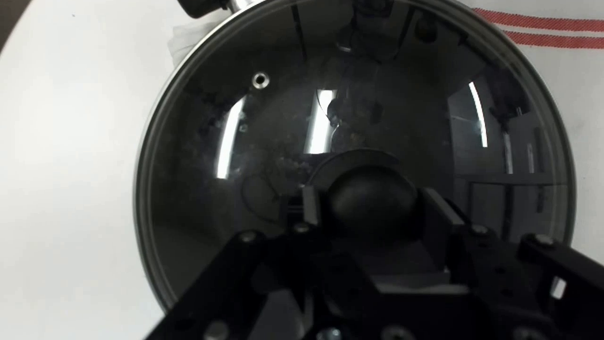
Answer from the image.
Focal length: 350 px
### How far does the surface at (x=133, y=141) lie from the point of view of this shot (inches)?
12.3 in

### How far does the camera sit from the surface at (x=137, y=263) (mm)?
320 mm

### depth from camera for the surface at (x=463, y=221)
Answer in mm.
134 mm

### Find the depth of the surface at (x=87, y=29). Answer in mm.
308 mm

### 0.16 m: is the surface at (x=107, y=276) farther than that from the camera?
Yes

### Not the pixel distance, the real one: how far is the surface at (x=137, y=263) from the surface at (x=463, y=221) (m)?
0.292 m

